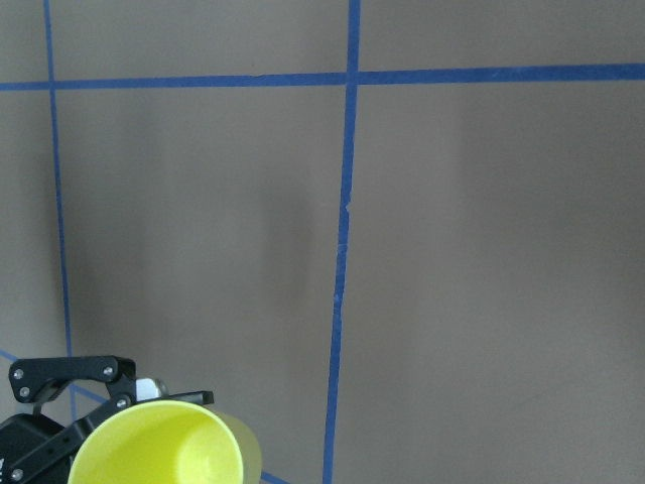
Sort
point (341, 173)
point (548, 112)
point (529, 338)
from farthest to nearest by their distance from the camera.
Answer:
point (341, 173)
point (529, 338)
point (548, 112)

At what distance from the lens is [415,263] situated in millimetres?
366

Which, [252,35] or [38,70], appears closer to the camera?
[252,35]

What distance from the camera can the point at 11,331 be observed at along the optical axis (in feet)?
2.252

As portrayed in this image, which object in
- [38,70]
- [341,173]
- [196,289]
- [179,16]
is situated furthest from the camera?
[38,70]

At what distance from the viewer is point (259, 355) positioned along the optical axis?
0.459 metres

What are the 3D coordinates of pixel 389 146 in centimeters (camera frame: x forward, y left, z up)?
(36.1, -5.2, 7.3)

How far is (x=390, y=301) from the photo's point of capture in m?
0.381

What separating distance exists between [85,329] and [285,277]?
327 mm

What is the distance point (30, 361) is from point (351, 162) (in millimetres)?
257

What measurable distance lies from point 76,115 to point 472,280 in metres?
0.472

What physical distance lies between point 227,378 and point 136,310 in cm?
14.3

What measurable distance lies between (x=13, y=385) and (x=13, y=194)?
0.463 m

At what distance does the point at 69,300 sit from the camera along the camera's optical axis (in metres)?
0.602

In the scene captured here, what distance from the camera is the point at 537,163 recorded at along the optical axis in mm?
313

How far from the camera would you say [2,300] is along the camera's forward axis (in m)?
0.685

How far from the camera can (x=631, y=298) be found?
29.9cm

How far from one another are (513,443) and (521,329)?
0.091 metres

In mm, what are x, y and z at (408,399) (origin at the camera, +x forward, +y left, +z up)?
(388, -72, -133)

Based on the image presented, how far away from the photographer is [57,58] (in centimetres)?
53.6

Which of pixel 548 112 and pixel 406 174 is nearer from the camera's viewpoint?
pixel 548 112

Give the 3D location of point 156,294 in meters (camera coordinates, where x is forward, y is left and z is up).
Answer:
(0.518, 0.185, -0.061)

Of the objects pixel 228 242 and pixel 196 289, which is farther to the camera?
pixel 196 289
